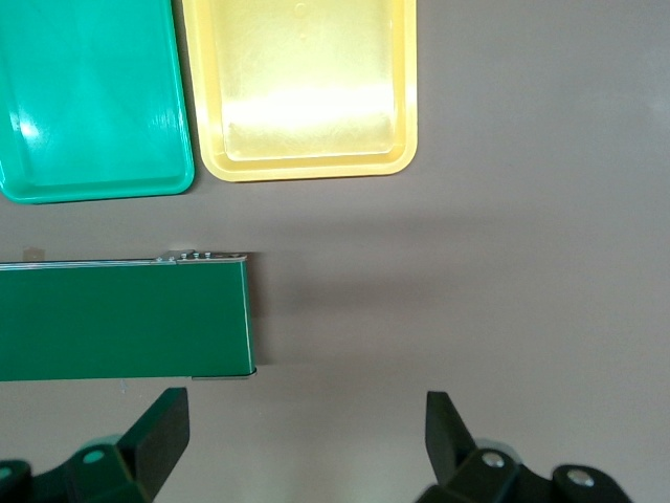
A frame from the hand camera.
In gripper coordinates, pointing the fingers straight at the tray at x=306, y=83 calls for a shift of 0.025 m to the left and 0.229 m up.
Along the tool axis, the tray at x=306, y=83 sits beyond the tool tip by 0.366 m.
